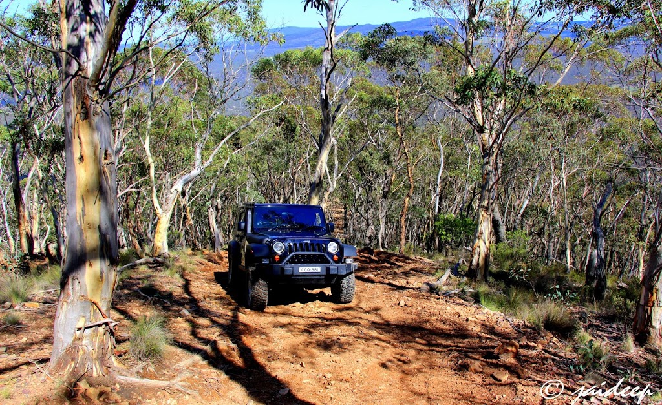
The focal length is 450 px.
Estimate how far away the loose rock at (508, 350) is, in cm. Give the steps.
Edges: (495, 349), (518, 349)
True size: about 28.7 cm
Apparent size = 518 - 495 = 23 px
Distance from the camera = focal length * true size / apparent size = 450 * 28.7 / 23 = 561.5 cm
